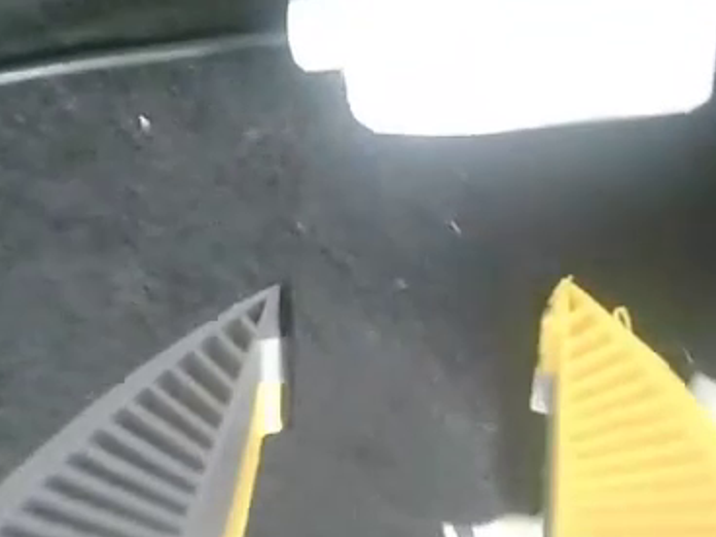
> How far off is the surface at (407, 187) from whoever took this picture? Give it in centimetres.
Seen from the camera, the surface at (407, 187) lies at a depth of 15.8cm.
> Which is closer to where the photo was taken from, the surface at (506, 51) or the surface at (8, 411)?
Between the surface at (506, 51) and the surface at (8, 411), the one that comes first in depth is the surface at (506, 51).
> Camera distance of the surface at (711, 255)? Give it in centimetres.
In this image, the depth of the surface at (711, 255) is roughly 17.2cm.
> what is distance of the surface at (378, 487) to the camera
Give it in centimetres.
The image puts the surface at (378, 487) at a depth of 20.2cm.
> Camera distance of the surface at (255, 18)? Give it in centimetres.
Seen from the camera, the surface at (255, 18) lies at a depth of 13.8cm.
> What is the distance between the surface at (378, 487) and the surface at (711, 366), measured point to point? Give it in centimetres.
A straight line from the surface at (378, 487) to the surface at (711, 366) would be 7.6cm long.
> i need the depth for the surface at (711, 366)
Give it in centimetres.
Measured from the camera, the surface at (711, 366) is 18.9cm away.
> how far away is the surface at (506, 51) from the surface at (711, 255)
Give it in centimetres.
The distance of the surface at (711, 255) from the surface at (506, 51) is about 8.0cm.
